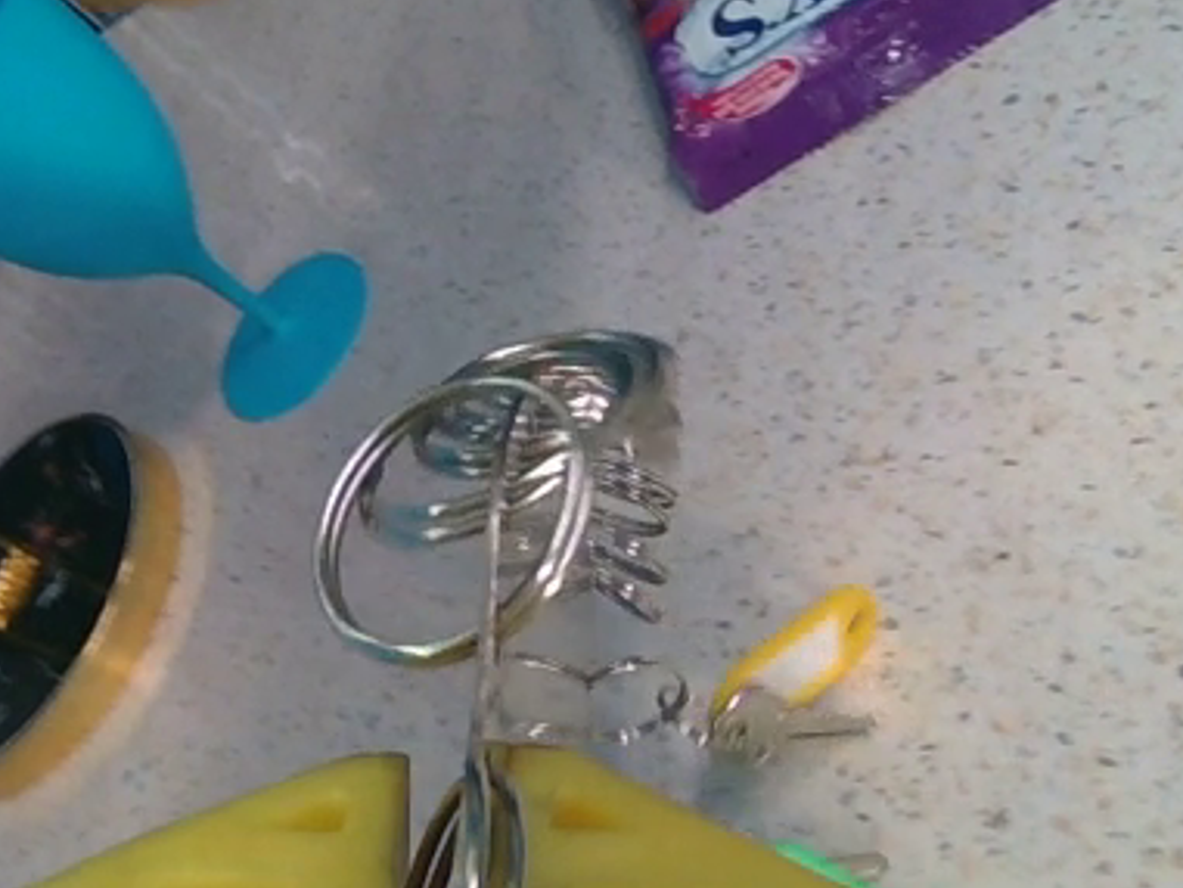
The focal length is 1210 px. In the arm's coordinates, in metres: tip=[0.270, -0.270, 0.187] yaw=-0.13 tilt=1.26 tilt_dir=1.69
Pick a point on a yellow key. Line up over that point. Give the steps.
Yellow key: pixel (805, 650)
Where the gripper would land: below the image
Offset right in the image ≈ -0.028 m
Offset up in the image ≈ 0.091 m
Image right, in the arm's axes = (cos(yaw), sin(yaw)) = (cos(-0.13), sin(-0.13)) = (0.992, -0.130)
Image up, in the arm's axes = (-sin(yaw), cos(yaw)) = (0.130, 0.992)
Move = offset right · image right + offset up · image up = -0.028 · (0.992, -0.130) + 0.091 · (0.130, 0.992) = (-0.016, 0.094) m
Target = tip + move = (0.270, -0.270) + (-0.016, 0.094) = (0.254, -0.176) m
Distance to move = √((-0.016)² + 0.094²) = 0.095 m
Lined up before the move (within 0.02 m)? 0.095 ≥ 0.02, so no
